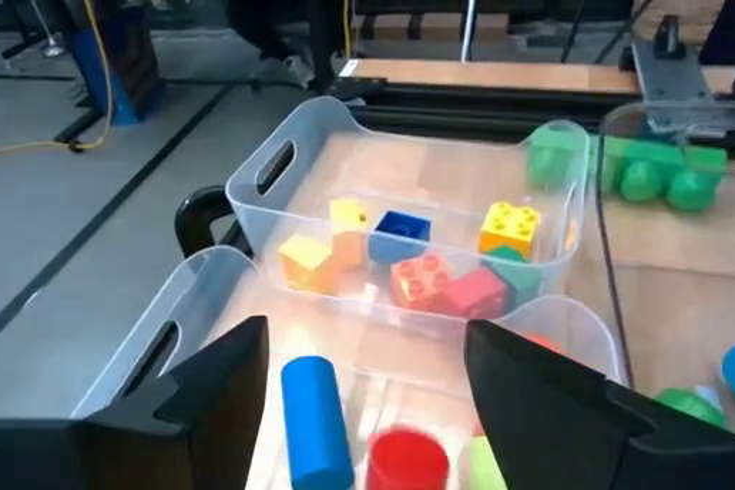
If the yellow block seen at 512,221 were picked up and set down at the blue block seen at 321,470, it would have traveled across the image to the left.
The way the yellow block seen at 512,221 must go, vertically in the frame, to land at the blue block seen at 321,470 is down.
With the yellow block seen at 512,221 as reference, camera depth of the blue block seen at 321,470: closer.
